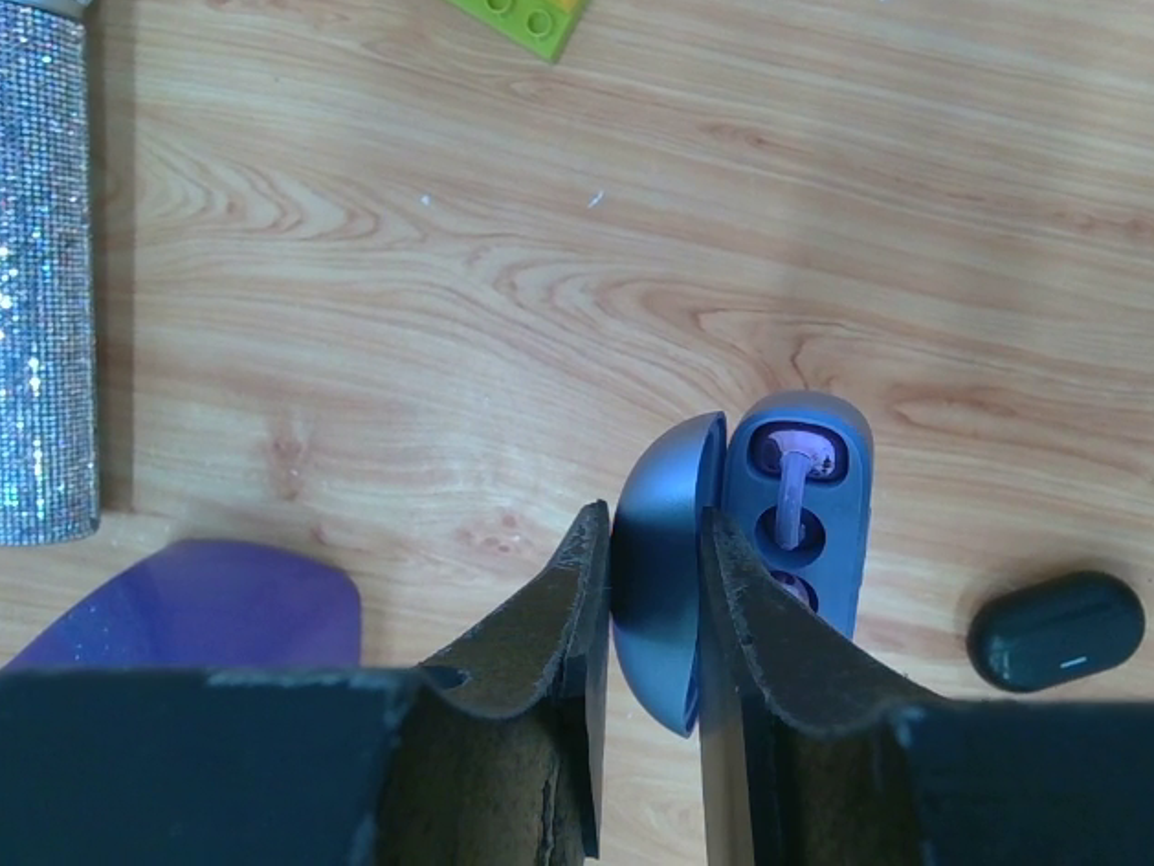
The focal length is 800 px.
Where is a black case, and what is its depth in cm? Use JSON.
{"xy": [1057, 630], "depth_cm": 29.6}
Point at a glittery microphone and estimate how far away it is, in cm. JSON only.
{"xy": [17, 261], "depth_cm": 26.8}
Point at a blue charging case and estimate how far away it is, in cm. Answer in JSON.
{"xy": [810, 518], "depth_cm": 14.7}
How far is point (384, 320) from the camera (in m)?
0.305
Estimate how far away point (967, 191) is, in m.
0.293
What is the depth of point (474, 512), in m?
0.316
